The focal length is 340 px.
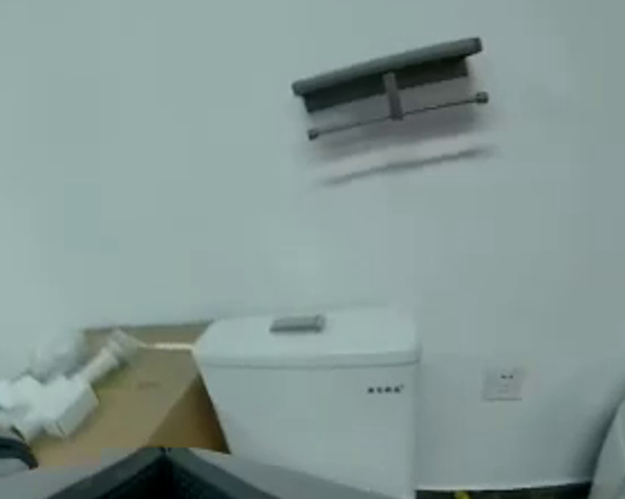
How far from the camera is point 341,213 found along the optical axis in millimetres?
704

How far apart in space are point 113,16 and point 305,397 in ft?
2.927

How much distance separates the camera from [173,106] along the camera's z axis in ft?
2.200

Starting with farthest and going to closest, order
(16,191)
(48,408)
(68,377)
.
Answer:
1. (16,191)
2. (68,377)
3. (48,408)

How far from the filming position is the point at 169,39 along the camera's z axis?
2.044 feet

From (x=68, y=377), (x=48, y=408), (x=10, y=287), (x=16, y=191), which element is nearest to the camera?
(x=48, y=408)

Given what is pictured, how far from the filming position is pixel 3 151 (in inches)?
29.85

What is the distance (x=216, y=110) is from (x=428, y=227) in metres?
0.476

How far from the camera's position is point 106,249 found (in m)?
0.815

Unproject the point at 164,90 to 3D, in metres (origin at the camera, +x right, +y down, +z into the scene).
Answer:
(-0.295, -0.358, 0.660)

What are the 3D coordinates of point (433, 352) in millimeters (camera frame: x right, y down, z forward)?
(273, 217, 768)

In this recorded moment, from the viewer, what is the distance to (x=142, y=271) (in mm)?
818

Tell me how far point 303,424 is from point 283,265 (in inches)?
13.20

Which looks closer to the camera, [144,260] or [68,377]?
[68,377]

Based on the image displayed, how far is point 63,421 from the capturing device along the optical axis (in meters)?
0.470

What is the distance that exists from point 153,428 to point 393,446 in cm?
40.3

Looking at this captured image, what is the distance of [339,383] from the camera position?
515 mm

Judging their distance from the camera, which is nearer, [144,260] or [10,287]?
[144,260]

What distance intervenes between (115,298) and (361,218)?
71.1cm

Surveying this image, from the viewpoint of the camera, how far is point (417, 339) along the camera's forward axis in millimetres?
506

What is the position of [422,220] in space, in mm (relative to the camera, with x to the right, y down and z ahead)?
(209, -55, 686)

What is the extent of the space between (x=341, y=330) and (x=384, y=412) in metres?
0.144
